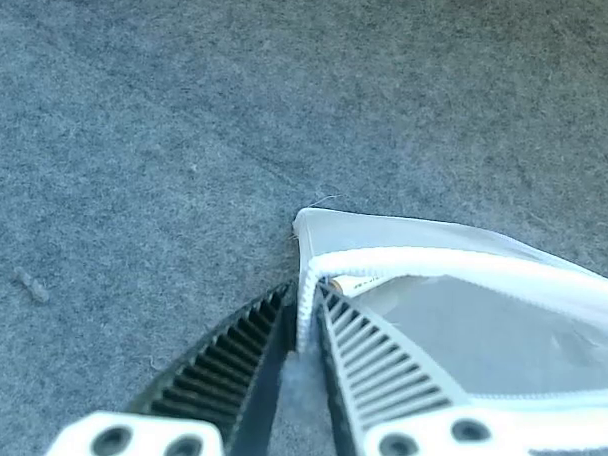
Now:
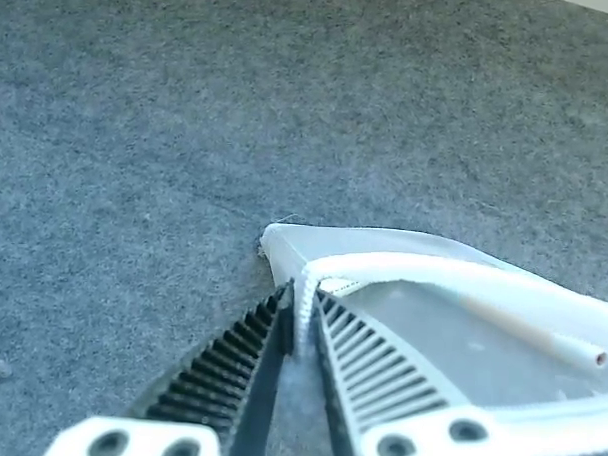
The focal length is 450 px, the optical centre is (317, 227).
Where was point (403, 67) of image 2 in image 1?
[478, 51]
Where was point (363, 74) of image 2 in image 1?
[435, 52]
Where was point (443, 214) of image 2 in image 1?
[489, 217]
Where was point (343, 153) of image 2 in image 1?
[399, 135]
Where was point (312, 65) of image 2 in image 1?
[383, 33]
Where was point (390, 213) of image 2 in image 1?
[435, 206]
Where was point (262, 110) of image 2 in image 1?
[324, 74]
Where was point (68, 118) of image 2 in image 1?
[126, 49]
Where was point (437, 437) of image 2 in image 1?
on the gripper
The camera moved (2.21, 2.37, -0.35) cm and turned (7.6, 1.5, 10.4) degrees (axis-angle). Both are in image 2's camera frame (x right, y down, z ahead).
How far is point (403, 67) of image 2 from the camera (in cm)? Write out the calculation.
Same point in image 1: (478, 51)
Lens distortion: small
With the camera's turn undone = (478, 51) rotated by (-7.6, -1.5, -10.4) degrees = (431, 94)
Disparity in x = 431 - 403 = 28 px
Pixels from centre = 431 - 317 = 114 px
Depth = (focal length · move right - pixels from centre · move ahead) / disparity = (450 · 2.21 - 114 · (-0.35)) / 28 = (994.5 - (-39.9)) / 28 = 1034.4 / 28 = 36.9 cm
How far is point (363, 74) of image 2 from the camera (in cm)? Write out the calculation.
Same point in image 1: (435, 52)
Lens distortion: small
With the camera's turn undone = (435, 52) rotated by (-7.6, -1.5, -10.4) degrees = (391, 102)
Disparity in x = 391 - 363 = 28 px
Pixels from centre = 391 - 317 = 74 px
Depth = (focal length · move right - pixels from centre · move ahead) / disparity = (450 · 2.21 - 74 · (-0.35)) / 28 = (994.5 - (-25.9)) / 28 = 1020.4 / 28 = 36.4 cm
